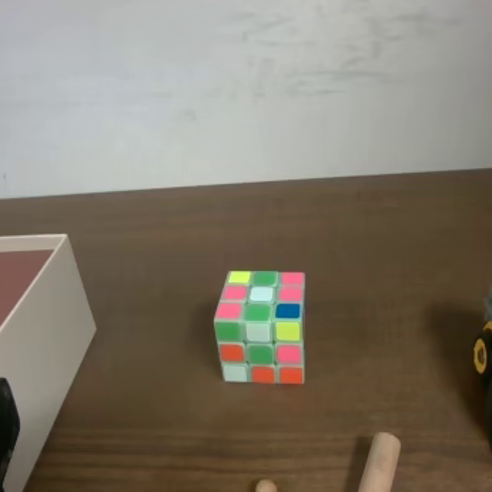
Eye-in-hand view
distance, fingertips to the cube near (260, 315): 8 in
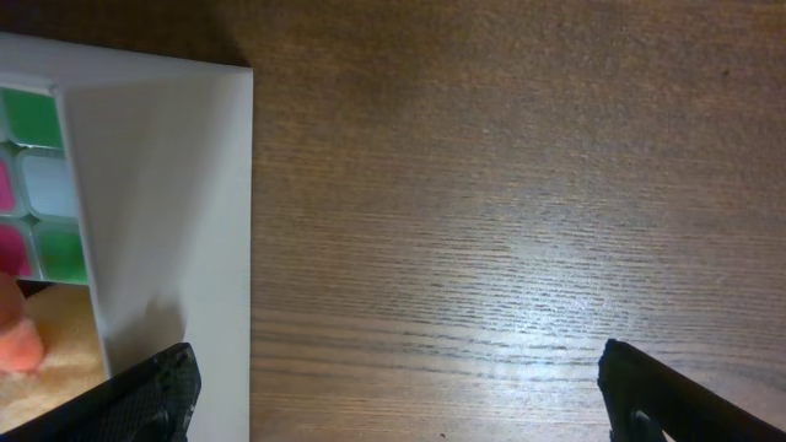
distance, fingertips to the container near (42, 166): 4 in
